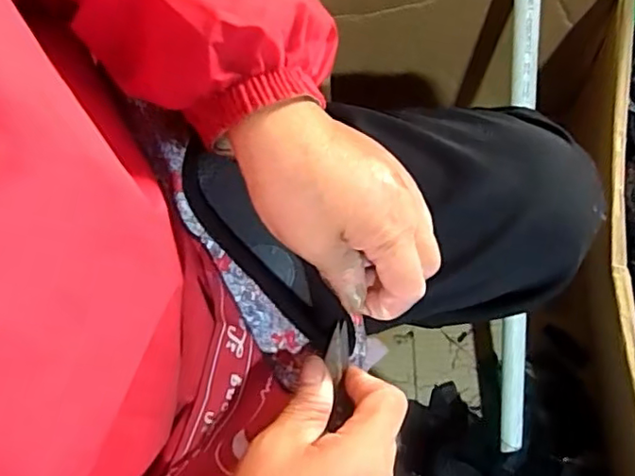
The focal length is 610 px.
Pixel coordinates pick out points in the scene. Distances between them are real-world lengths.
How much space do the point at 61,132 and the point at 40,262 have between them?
4.9 centimetres

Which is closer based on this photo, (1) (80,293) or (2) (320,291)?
(1) (80,293)

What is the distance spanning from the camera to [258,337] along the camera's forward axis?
38.0cm

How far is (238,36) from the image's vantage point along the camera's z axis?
281 millimetres

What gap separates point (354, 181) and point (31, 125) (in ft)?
0.468

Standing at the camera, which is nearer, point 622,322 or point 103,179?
point 103,179

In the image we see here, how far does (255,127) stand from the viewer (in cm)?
29.5

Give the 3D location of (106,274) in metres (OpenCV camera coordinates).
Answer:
(-0.082, 0.014, 0.245)

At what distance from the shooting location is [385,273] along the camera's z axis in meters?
0.316

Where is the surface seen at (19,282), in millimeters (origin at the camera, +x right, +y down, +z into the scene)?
(-97, 15, 207)

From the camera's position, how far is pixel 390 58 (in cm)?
73.4

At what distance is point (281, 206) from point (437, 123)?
0.502 ft

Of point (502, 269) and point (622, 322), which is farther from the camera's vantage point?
point (622, 322)

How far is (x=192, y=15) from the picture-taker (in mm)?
280

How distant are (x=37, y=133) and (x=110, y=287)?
0.211 ft

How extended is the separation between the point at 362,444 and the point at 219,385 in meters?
0.101

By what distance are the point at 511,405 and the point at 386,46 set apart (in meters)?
0.434

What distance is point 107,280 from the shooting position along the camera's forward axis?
24.5 centimetres

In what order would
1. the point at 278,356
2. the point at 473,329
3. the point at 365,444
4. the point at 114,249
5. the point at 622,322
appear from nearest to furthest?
the point at 114,249 < the point at 365,444 < the point at 278,356 < the point at 622,322 < the point at 473,329

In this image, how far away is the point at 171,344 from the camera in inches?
12.57

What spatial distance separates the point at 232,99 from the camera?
29.4cm

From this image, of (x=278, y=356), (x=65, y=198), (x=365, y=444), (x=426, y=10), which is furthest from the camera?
(x=426, y=10)

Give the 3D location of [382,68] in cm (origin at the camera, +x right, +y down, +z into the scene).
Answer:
(8.0, -20.9, 74.9)
